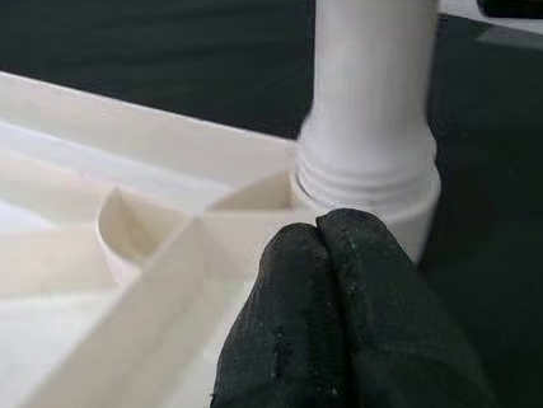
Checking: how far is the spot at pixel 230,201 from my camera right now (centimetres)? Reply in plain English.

20.6 centimetres or so.

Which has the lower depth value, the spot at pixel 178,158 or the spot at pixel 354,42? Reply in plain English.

The spot at pixel 354,42 is in front.

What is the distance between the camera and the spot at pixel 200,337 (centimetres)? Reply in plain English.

19.8 centimetres.

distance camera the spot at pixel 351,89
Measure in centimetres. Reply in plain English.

Approximately 17.7 centimetres.

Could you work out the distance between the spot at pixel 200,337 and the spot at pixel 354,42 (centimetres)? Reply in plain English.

It comes to 12.1 centimetres.

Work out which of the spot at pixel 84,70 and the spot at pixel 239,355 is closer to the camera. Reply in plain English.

The spot at pixel 239,355.

